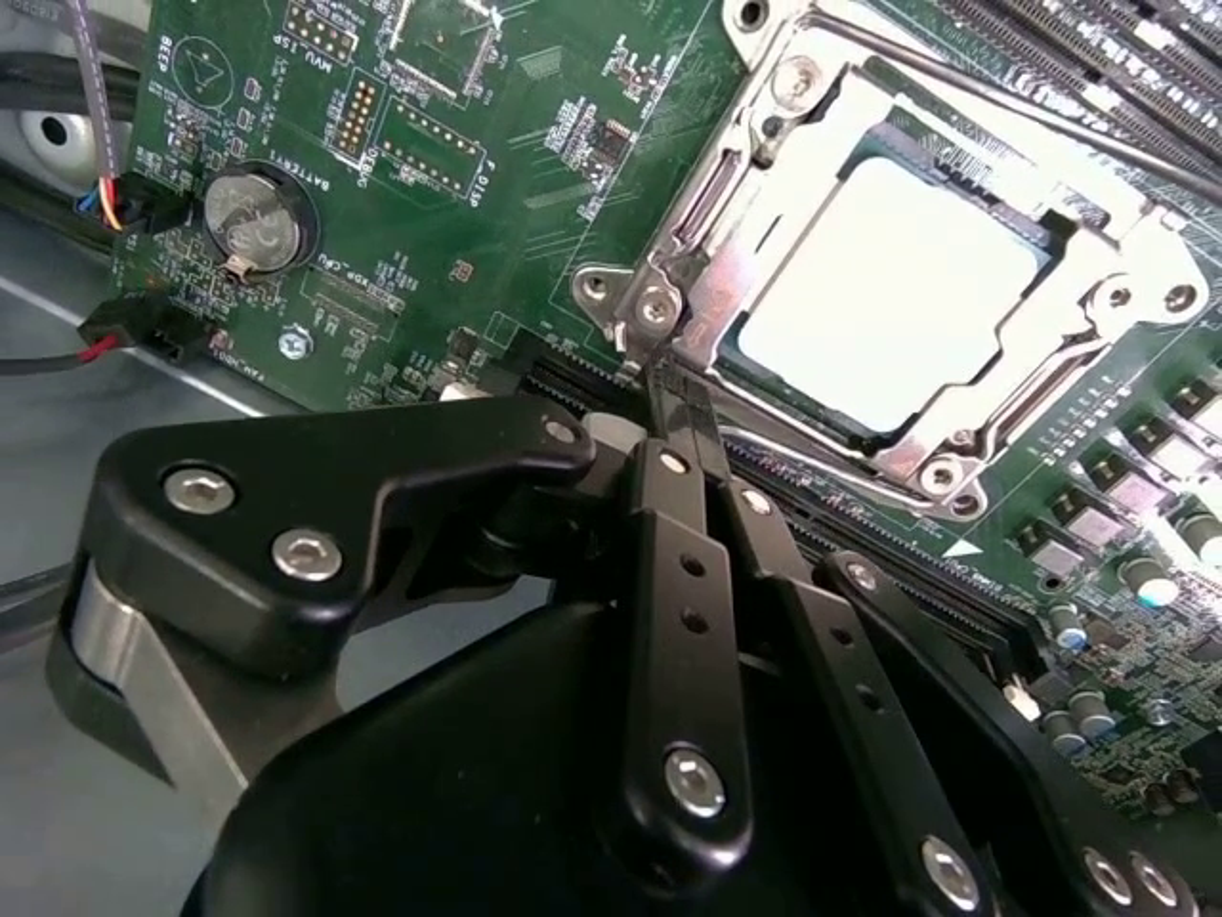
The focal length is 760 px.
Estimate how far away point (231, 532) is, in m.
0.069
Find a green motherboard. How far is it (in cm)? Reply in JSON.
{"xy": [461, 211], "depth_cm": 14.9}
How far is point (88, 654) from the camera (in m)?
0.073
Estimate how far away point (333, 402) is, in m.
0.177
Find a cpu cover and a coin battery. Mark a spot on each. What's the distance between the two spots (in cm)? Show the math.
Cpu cover: pixel (737, 182), depth ≈ 13.3 cm
Coin battery: pixel (254, 214), depth ≈ 14.9 cm
Offset across the image ≈ 9.3 cm
Depth offset = 14.9 − 13.3 = 1.6 cm
Total distance = √(offset across the image² + depth offset²) = √(9.3² + 1.6²) = 9.4 cm
